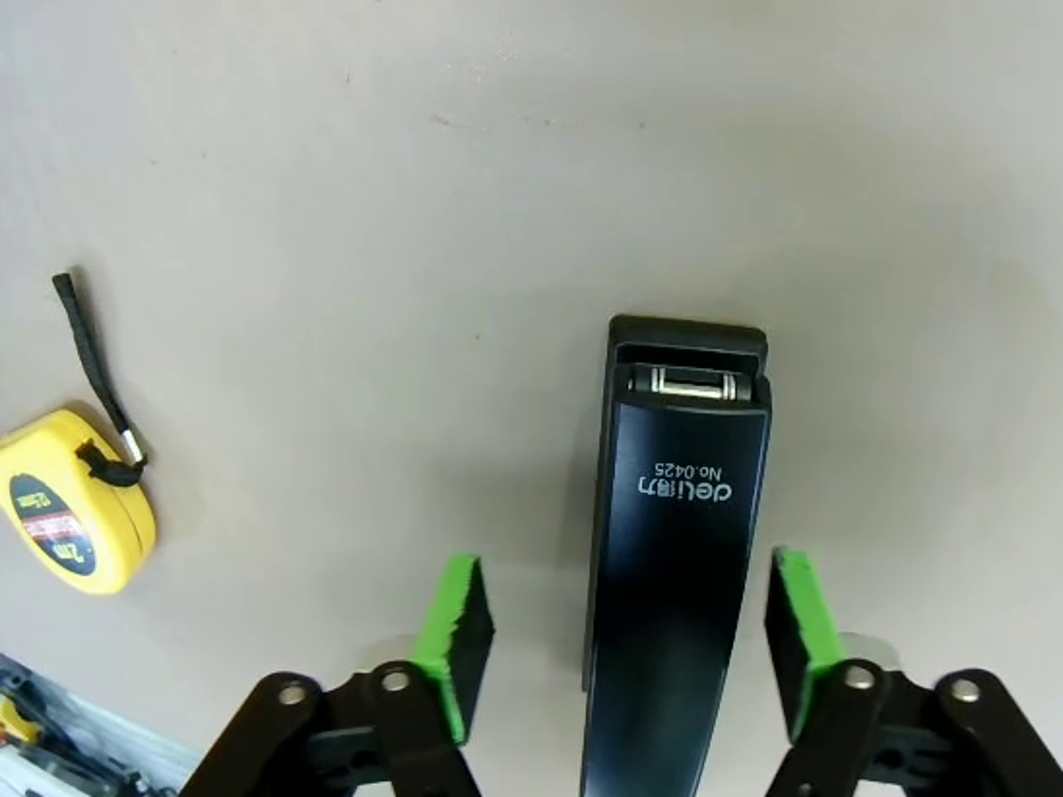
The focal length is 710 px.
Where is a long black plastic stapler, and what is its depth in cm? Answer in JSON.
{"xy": [677, 474], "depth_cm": 11.9}
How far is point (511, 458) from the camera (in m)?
0.165
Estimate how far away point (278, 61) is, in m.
0.122
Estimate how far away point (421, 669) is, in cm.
10.6
